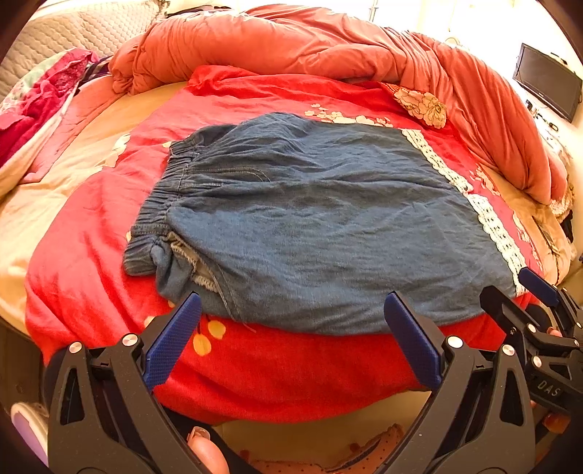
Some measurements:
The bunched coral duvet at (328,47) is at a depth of 473 mm.
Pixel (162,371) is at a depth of 64 mm.
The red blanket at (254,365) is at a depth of 141 mm.
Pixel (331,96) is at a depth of 495 mm.
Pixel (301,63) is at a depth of 480 mm.
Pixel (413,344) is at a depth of 75 mm.
